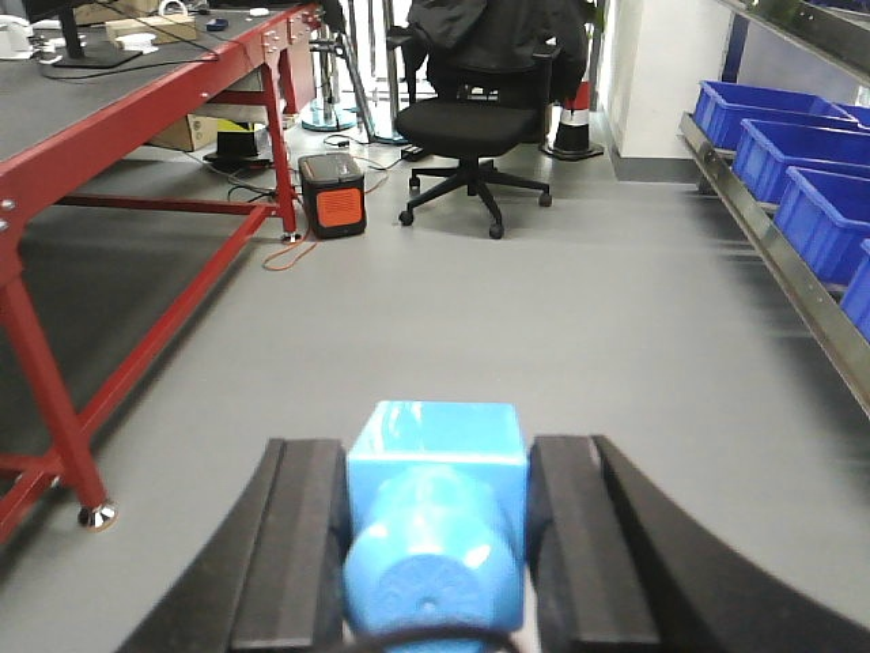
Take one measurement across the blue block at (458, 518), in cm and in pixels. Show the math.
Real size ≈ 2.6 cm
Opposite edges: (353, 515), (524, 521)
Size in pixels = sqrt((524 - 353)^2 + (521 - 515)^2) = 171 px
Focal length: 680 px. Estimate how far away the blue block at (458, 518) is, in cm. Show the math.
Depth = focal length * real size / size in pixels = 680 * 2.6 / 171 = 10.3 cm
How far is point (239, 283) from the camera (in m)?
2.32
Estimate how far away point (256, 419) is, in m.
1.75
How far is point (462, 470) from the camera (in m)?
0.10
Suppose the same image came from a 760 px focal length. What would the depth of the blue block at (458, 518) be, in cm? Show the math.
Depth = focal length * real size / size in pixels = 760 * 2.6 / 171 = 11.6 cm
